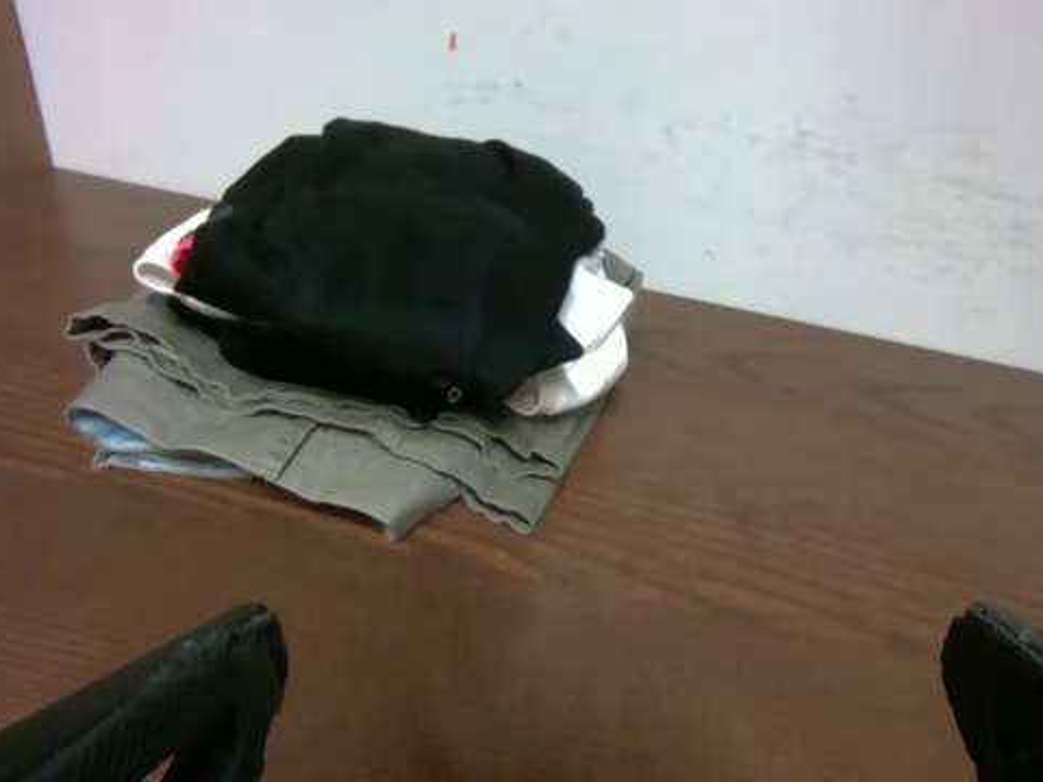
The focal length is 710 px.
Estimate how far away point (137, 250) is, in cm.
51.8
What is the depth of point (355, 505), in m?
0.313
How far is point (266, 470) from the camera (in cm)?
31.2
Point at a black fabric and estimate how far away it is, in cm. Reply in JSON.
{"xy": [394, 240], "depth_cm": 30.5}
